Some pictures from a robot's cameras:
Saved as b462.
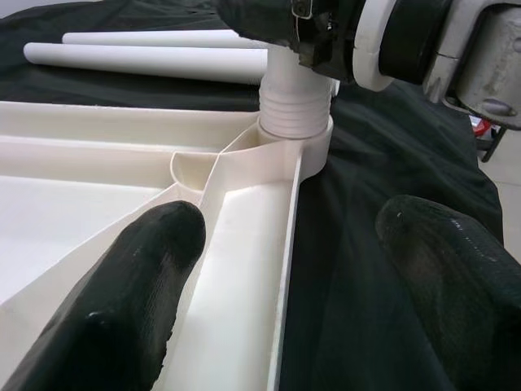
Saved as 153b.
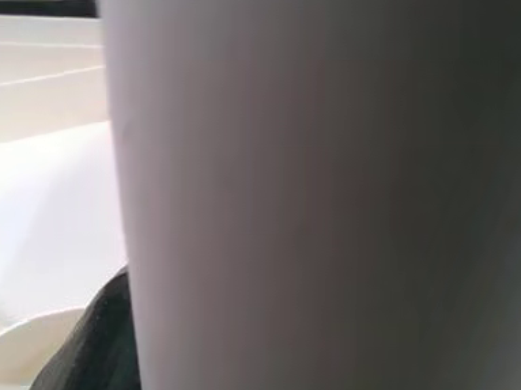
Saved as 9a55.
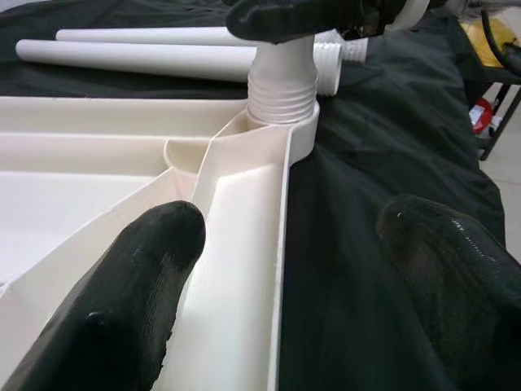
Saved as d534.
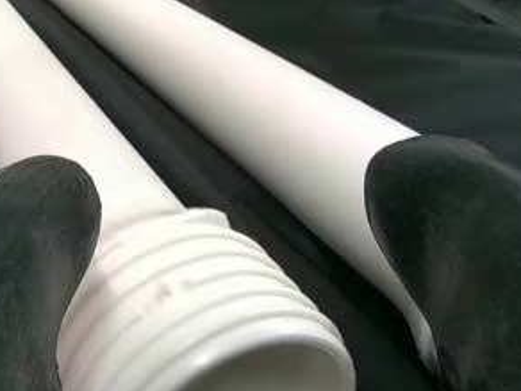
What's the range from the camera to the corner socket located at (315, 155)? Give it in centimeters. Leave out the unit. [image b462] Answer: 23.1
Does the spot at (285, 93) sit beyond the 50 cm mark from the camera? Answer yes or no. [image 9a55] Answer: no
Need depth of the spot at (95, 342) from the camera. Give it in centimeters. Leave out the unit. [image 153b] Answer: 6.4
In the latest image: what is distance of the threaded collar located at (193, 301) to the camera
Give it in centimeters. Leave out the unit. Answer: 10.0
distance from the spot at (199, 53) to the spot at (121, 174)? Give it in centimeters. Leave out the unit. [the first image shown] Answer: 17.0
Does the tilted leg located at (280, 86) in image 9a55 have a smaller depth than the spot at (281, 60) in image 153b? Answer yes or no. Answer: no
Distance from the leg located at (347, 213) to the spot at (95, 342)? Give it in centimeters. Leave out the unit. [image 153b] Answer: 3.6
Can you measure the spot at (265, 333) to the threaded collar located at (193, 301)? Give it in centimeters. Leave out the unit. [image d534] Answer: 1.1
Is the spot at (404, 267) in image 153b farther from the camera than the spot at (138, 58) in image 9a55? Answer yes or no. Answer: no
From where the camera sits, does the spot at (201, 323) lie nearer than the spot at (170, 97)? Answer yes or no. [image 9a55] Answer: yes
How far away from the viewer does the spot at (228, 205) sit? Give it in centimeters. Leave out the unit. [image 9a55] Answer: 19.5
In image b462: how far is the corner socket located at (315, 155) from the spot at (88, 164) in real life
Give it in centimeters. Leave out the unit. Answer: 16.1
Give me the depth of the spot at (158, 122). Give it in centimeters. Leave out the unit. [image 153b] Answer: 5.1
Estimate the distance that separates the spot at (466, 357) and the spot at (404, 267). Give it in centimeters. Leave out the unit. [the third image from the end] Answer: 1.3
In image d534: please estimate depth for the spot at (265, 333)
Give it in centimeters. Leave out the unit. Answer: 9.7
